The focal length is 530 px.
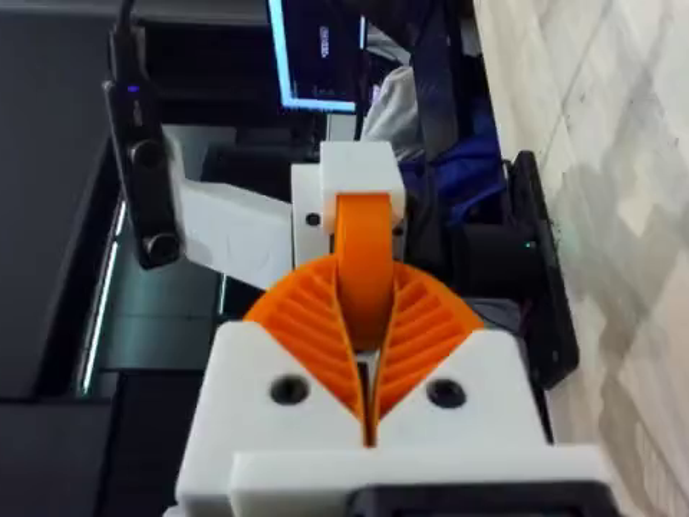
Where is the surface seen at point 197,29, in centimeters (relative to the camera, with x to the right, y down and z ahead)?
(-70.7, -110.3, 251.7)

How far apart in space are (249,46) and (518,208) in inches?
95.60

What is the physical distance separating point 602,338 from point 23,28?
108.39 inches

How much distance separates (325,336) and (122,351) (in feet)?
9.754

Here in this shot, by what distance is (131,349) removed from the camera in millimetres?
2830

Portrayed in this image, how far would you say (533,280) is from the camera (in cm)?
41.3

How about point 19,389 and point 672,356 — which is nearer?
point 672,356

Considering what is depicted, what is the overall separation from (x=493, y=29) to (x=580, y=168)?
324mm

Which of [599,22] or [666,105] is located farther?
[599,22]

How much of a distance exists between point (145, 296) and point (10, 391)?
4.466 feet

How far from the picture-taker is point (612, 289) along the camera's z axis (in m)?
0.333

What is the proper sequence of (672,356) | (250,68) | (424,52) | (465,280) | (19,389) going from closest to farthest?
(672,356)
(465,280)
(424,52)
(19,389)
(250,68)

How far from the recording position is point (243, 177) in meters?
0.342

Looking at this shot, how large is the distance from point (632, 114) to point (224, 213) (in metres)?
0.253

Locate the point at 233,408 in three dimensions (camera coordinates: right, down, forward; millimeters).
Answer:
(-24, 32, 112)

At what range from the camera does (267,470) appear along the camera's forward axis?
96 millimetres

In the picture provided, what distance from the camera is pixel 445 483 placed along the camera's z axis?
9.3cm

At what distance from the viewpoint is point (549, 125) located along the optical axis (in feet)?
1.456

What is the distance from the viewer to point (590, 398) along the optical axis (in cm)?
35.8

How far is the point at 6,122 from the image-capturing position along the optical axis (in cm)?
209.9

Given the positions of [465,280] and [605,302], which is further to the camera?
[465,280]

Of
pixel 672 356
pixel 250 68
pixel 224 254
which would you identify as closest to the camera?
pixel 672 356

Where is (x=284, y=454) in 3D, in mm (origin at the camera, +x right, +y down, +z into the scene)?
(-11, 37, 99)
